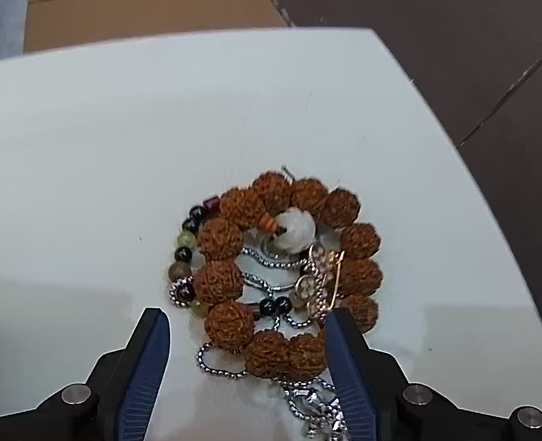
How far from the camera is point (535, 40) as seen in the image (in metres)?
0.444

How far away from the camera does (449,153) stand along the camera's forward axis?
25.1 cm

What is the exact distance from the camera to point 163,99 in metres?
0.203

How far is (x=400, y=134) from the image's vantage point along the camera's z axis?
245mm

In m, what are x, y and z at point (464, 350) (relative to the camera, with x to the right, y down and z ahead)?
(0.105, 0.069, 0.189)

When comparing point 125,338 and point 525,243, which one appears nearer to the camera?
point 125,338

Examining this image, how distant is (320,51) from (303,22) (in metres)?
0.772

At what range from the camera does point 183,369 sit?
0.488 feet

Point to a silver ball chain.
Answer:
(307,419)

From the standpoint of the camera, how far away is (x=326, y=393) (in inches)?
6.33

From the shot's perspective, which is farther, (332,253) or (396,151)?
(396,151)

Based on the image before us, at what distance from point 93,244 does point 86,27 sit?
0.865 metres

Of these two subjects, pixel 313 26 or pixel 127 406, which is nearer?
pixel 127 406

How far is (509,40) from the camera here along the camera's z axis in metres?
0.483

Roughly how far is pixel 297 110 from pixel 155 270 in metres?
0.125

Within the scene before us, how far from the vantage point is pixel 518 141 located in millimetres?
520

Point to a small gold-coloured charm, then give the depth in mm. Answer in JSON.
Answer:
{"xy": [323, 276], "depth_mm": 175}

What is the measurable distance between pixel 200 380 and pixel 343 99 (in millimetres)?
185

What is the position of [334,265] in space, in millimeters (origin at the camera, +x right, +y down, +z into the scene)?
(29, 20, 178)

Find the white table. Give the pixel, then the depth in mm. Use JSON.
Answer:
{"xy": [47, 185], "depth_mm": 163}
